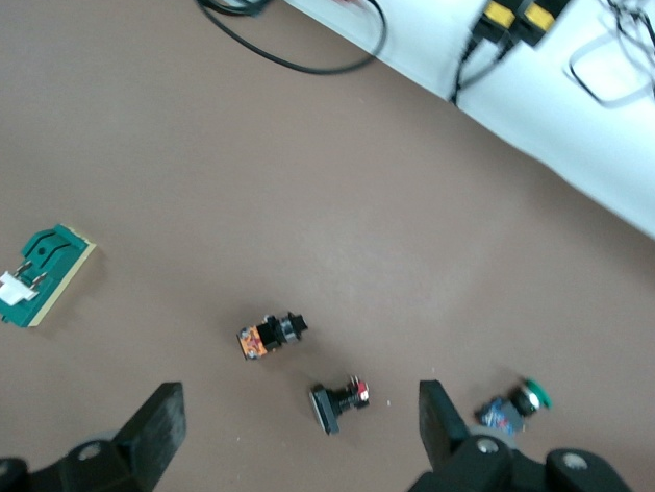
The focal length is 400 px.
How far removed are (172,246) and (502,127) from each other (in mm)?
443

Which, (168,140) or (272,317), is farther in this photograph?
(168,140)

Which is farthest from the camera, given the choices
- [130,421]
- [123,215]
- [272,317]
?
[123,215]

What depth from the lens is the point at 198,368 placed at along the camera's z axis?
0.481 m

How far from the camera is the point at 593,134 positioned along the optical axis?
0.512 meters

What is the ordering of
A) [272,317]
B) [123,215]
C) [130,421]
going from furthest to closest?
[123,215], [272,317], [130,421]

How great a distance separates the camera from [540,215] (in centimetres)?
50.2

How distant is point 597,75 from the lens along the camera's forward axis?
51.6 cm

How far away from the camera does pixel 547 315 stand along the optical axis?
0.488 m

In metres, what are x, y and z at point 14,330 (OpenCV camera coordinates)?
(-0.382, 0.103, 0.486)

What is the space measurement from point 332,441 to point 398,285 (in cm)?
20.0

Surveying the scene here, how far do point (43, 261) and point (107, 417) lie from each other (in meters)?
0.198

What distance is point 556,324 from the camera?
48.7cm

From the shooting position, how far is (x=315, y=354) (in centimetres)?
48.2

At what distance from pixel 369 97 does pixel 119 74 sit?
32.6 cm

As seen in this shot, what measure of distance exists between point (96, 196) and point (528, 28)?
551mm

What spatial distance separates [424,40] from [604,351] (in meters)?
0.452

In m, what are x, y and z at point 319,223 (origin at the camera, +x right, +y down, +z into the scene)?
(-0.010, -0.028, 0.500)

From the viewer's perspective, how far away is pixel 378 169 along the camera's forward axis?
50.8 cm

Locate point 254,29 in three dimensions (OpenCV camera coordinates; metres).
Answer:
(-0.096, -0.284, 0.528)

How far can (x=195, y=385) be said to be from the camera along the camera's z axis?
1.570ft

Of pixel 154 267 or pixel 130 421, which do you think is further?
pixel 154 267

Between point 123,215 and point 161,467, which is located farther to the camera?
point 123,215
